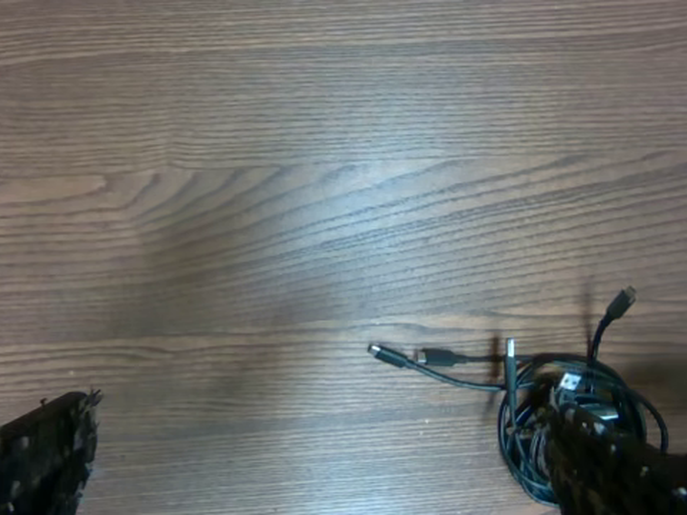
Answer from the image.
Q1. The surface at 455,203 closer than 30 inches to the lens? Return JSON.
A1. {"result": true}

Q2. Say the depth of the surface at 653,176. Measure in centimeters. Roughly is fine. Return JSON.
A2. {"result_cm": 39}

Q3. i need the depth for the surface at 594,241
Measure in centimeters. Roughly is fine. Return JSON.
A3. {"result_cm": 38}

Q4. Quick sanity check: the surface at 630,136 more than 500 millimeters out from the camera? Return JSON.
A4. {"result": false}

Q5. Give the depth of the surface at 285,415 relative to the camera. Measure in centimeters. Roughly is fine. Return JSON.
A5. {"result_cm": 36}

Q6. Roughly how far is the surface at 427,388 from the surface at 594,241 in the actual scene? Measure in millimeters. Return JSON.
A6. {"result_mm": 181}

